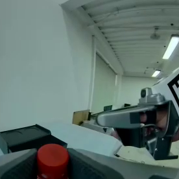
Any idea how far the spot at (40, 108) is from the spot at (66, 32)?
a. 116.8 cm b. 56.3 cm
a. 116.8 cm
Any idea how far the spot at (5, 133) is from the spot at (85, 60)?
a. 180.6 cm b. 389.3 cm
a. 180.6 cm
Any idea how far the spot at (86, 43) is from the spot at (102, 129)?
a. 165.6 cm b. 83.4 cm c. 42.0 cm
a. 165.6 cm
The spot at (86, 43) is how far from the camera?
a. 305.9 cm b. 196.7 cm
b. 196.7 cm
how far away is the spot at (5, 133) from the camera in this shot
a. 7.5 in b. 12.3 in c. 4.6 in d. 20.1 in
b. 12.3 in
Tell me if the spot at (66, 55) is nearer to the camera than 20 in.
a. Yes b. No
b. No
